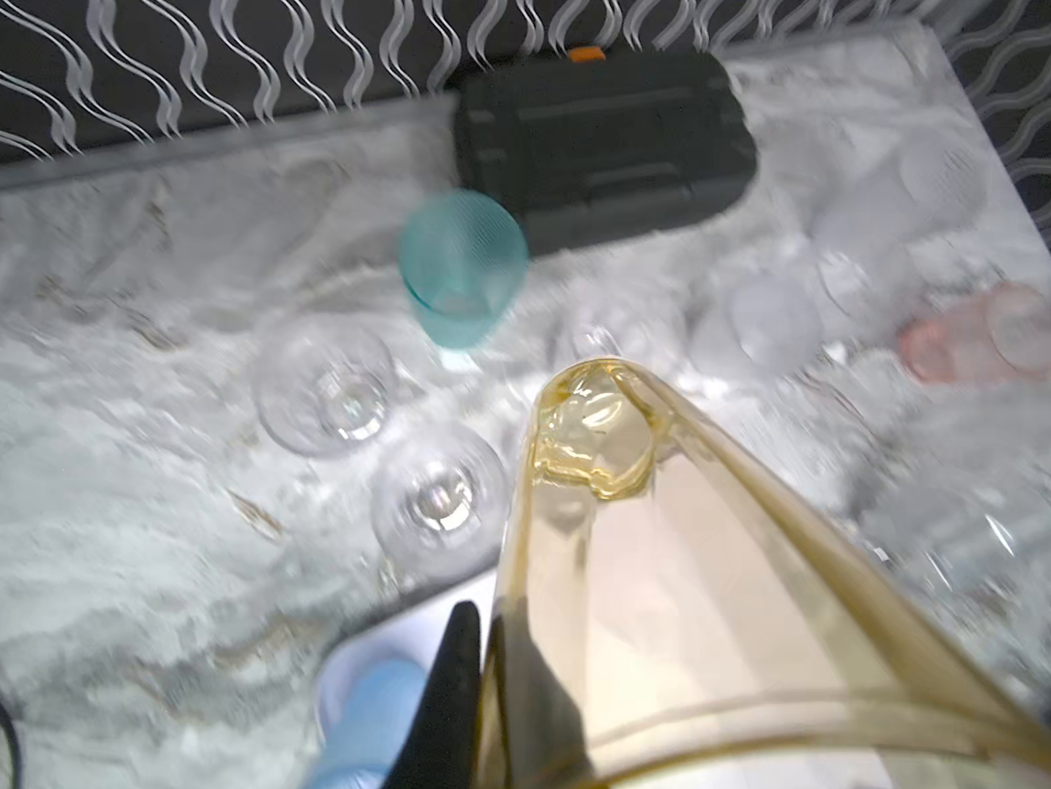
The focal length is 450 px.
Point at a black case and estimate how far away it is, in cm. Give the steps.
Pixel: (611, 147)
Edges: (460, 173), (743, 115)
Apparent size = √((743 − 460)² + (173 − 115)²) = 289 px
Real size ≈ 24.4 cm
Distance = focal length × real size / apparent size = 450 × 24.4 / 289 = 38.0 cm
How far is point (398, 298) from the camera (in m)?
0.378
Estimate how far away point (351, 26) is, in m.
0.369
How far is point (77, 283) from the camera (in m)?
0.349
